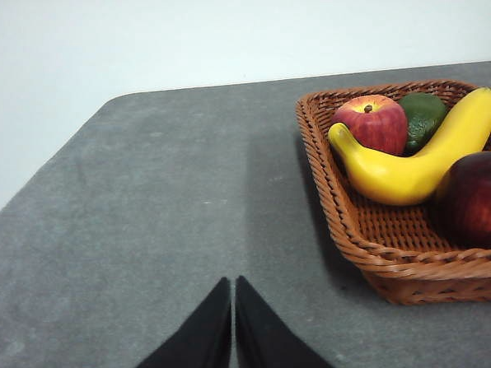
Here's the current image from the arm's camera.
<question>What's the hand-relative offset to the dark green avocado-like fruit?
[a] left 0.181m; up 0.016m; forward 0.261m [b] right 0.181m; up 0.016m; forward 0.261m</question>
<answer>[b] right 0.181m; up 0.016m; forward 0.261m</answer>
<question>Straight-line distance, gripper fingertips to the plum?
[a] 0.410m [b] 0.208m [c] 0.105m</question>
<answer>[b] 0.208m</answer>
<question>Calculate the gripper-frame translation, excluding approach, that aligns the gripper with the red apple.
[a] right 0.119m; up 0.018m [b] left 0.119m; up 0.018m</question>
<answer>[a] right 0.119m; up 0.018m</answer>
<question>How far does the yellow banana sit to either side of the jaws?
[a] left 0.142m [b] right 0.142m</question>
<answer>[b] right 0.142m</answer>
